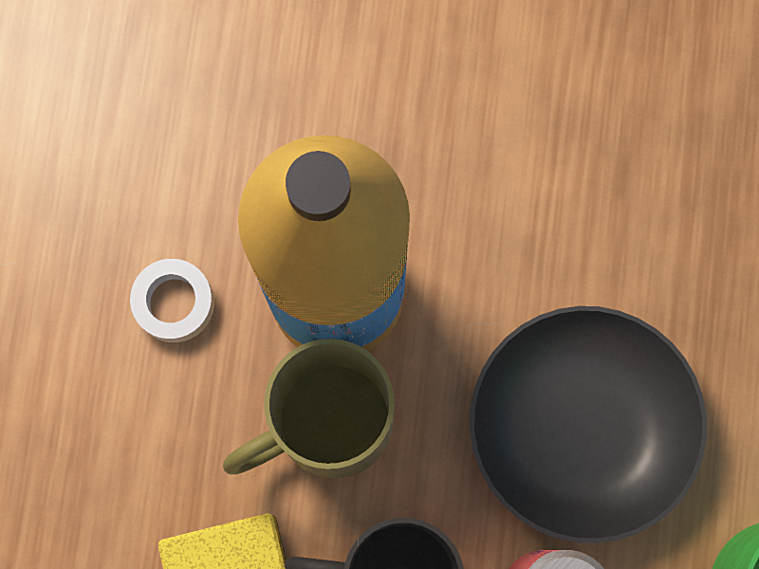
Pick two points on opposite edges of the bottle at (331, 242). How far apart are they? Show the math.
Actual size ≈ 8.5 cm
Endpoints: (240, 236), (407, 247)
Size in the image = sqrt((407 - 240)^2 + (247 - 236)^2) = 167 px
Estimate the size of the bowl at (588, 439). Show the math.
Actual size ≈ 14.8 cm
Endpoints: (588, 306), (588, 542)
Size in the image = 542 - 306 = 236 px
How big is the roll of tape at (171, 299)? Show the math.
Actual size ≈ 5.5 cm
Endpoints: (142, 270), (202, 330)
Size in the image = sqrt((202 - 142)^2 + (330 - 270)^2) = 85 px
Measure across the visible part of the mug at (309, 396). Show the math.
Actual size ≈ 7.6 cm
Endpoints: (307, 471), (311, 342)
Size in the image = sqrt((311 - 307)^2 + (471 - 342)^2) = 129 px
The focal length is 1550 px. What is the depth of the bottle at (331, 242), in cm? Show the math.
Depth = focal length * actual size / size in the image = 1550 * 8.5 / 167 = 78.9 cm
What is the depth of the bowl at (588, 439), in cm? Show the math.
Depth = focal length * actual size / size in the image = 1550 * 14.8 / 236 = 97.2 cm
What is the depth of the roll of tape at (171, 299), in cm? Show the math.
Depth = focal length * actual size / size in the image = 1550 * 5.5 / 85 = 100.3 cm
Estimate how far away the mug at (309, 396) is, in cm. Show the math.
Depth = focal length * actual size / size in the image = 1550 * 7.6 / 129 = 91.3 cm
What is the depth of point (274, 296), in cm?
82.3
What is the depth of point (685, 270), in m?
1.025
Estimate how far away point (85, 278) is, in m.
1.025
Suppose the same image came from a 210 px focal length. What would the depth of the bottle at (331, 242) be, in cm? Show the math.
Depth = focal length * actual size / size in the image = 210 * 8.5 / 167 = 10.7 cm
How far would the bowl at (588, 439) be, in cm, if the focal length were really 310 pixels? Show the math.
Depth = focal length * actual size / size in the image = 310 * 14.8 / 236 = 19.4 cm
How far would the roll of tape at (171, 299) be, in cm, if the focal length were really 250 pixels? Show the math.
Depth = focal length * actual size / size in the image = 250 * 5.5 / 85 = 16.2 cm
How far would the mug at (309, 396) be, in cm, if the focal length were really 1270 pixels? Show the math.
Depth = focal length * actual size / size in the image = 1270 * 7.6 / 129 = 74.8 cm
